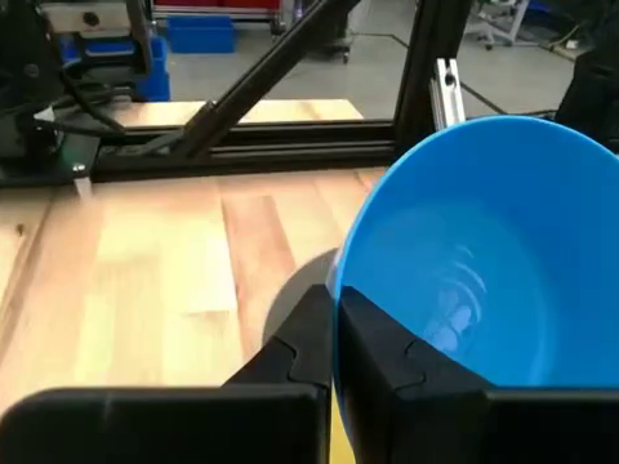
viewer distance to the point at (x=14, y=156): 38.0 centimeters
far object the point at (x=374, y=321) vs the point at (x=328, y=173): the point at (x=328, y=173)
larger camera distance the point at (x=321, y=293) or the point at (x=7, y=401): the point at (x=7, y=401)
